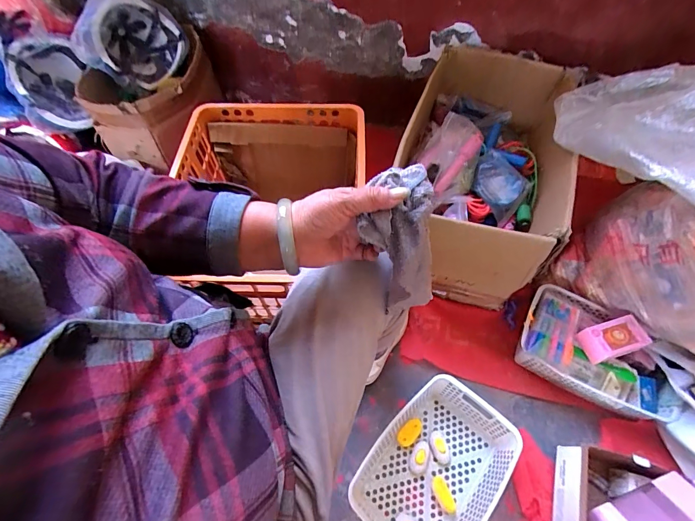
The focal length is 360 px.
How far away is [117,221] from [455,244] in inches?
20.94

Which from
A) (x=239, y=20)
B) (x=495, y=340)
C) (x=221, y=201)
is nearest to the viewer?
(x=221, y=201)

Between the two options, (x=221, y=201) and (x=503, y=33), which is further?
(x=503, y=33)

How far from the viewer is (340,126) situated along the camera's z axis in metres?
0.874

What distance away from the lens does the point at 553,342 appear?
741mm

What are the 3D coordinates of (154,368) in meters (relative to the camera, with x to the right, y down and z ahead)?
(-0.117, 0.066, 0.220)

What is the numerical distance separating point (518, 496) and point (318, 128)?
35.04 inches

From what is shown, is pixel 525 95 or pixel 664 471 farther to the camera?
pixel 525 95

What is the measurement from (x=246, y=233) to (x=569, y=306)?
2.484 feet

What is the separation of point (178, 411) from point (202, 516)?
58 millimetres

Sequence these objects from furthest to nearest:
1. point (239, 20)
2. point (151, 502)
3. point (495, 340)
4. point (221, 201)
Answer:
point (239, 20) → point (495, 340) → point (221, 201) → point (151, 502)

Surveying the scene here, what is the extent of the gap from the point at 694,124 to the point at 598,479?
0.650 meters

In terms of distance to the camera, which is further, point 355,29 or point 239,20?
point 239,20

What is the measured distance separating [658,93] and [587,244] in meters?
0.301

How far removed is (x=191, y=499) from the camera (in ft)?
0.637

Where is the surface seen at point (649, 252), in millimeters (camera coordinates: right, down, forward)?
(532, -14, 640)

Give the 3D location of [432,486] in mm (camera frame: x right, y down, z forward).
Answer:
(166, 437, 703)

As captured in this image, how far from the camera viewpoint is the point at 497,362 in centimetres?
81.9

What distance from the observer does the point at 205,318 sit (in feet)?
0.904

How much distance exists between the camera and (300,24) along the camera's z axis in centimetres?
106.2

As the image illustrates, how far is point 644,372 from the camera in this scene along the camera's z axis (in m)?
0.751

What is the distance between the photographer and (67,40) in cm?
99.8

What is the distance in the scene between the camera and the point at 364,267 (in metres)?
0.405
